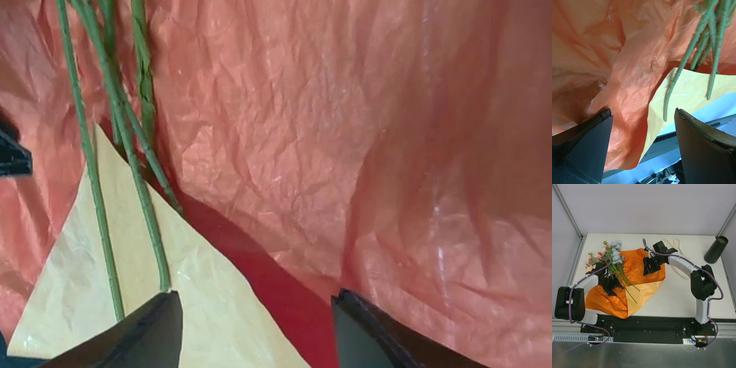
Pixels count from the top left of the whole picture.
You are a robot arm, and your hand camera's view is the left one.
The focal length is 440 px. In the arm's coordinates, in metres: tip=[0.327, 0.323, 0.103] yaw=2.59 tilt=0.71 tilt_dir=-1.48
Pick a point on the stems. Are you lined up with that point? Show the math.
Stems: pixel (98, 201)
Going straight down, the gripper lands at: (336, 233)
Error right in the image: about -0.160 m
Error up in the image: about 0.001 m
Image right, in the arm's axes = (cos(yaw), sin(yaw)) = (cos(2.59), sin(2.59)) = (-0.852, 0.524)
Image up, in the arm's axes = (-sin(yaw), cos(yaw)) = (-0.524, -0.852)
Move = error right * image right + error up * image up = -0.160 * (-0.852, 0.524) + 0.001 * (-0.524, -0.852) = (0.136, -0.085) m
Goal = tip + move = (0.327, 0.323) + (0.136, -0.085) = (0.463, 0.238) m
Length of the move = sqrt(0.136^2 + (-0.085)^2) = 0.160 m
Lined up (within 0.02 m)? 0.160 >= 0.02, so no
